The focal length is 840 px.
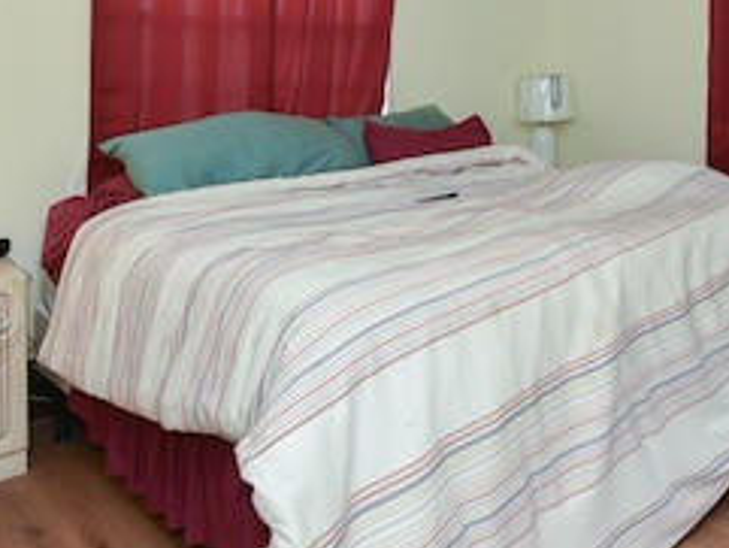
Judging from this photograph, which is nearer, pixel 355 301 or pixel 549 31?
pixel 355 301

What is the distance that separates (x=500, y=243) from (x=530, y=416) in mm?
451

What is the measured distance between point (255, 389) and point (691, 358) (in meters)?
1.15

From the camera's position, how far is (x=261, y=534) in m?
2.00

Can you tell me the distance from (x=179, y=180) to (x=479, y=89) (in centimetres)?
197

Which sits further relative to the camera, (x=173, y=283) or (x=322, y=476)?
(x=173, y=283)

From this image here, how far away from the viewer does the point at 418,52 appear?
409 centimetres

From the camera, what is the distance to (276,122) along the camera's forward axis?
3.26 metres

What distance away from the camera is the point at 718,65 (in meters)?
3.64

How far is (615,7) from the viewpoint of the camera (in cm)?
418

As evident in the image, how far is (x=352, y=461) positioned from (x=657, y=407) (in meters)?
0.90

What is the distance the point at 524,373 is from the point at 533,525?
33cm

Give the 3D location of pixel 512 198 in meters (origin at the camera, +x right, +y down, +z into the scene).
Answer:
(0.51, -0.26, 2.77)

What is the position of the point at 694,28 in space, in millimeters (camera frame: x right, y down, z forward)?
(1626, -1197, 3798)

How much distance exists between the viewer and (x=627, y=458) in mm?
2059

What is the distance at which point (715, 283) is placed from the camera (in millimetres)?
2278

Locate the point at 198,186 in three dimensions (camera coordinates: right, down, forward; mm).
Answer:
(-531, -313, 2955)

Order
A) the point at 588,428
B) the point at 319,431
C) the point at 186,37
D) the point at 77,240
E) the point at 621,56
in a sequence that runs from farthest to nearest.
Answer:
the point at 621,56
the point at 186,37
the point at 77,240
the point at 588,428
the point at 319,431

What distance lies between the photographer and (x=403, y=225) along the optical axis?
7.84 feet

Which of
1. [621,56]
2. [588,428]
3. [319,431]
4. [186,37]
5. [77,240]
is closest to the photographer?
[319,431]

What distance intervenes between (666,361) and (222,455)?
43.4 inches

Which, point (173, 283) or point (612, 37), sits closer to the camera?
point (173, 283)

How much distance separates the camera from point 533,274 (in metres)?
1.92
